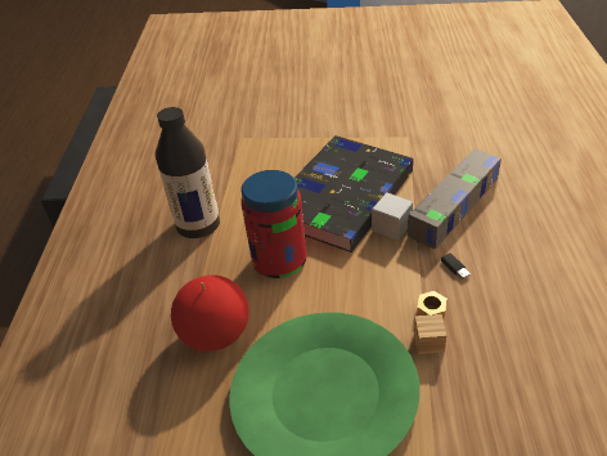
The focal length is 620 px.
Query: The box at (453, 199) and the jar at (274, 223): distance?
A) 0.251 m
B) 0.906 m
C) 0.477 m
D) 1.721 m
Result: A
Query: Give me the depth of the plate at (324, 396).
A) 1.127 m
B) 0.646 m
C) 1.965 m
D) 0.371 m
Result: B
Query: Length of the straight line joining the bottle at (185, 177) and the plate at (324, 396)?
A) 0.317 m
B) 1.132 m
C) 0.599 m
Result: A
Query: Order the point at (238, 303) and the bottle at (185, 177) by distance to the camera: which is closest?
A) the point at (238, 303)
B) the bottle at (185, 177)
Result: A
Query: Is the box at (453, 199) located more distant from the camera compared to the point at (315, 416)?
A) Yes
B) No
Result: A
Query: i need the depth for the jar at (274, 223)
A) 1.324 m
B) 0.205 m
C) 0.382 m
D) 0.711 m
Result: D
